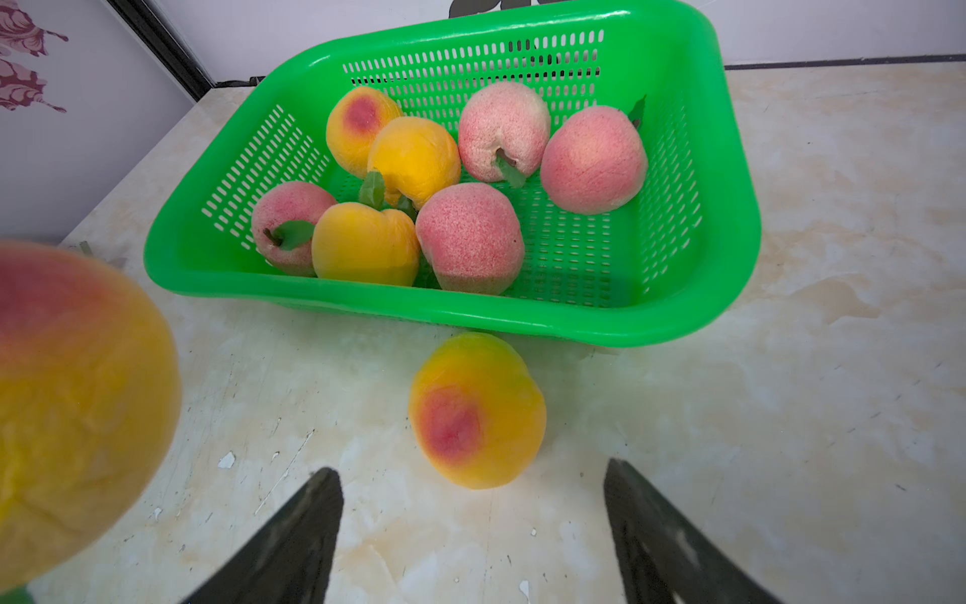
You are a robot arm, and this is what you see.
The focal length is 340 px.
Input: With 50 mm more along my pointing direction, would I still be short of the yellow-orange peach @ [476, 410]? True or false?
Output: True.
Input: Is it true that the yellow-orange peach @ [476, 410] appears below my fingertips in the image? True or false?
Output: False.
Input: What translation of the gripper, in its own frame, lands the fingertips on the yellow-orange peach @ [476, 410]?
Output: Right 0.1 cm / down 3.3 cm / forward 6.1 cm.
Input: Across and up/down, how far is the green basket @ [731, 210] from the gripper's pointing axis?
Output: Right 12.0 cm / up 4.9 cm.
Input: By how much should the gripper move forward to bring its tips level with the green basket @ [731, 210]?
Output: Around 9.6 cm.
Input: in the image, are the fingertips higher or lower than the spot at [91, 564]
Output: Higher.
